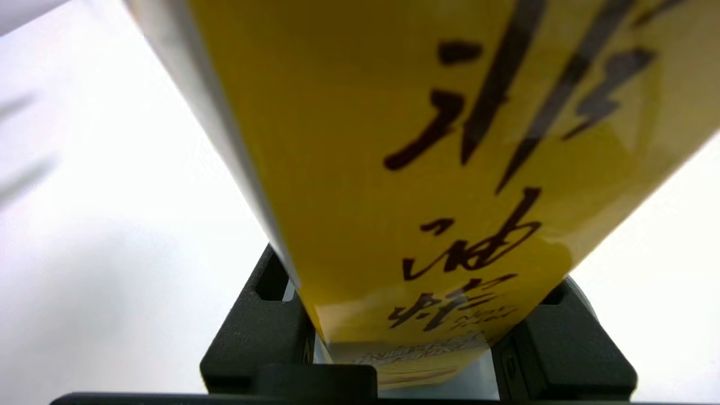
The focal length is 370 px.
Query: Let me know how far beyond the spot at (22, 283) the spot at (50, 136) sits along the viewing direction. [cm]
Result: around 6.0 centimetres
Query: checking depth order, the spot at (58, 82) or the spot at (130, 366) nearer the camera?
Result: the spot at (130, 366)
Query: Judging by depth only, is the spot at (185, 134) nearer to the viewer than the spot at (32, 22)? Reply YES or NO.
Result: YES
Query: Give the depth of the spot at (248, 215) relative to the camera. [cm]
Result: around 21.6 centimetres
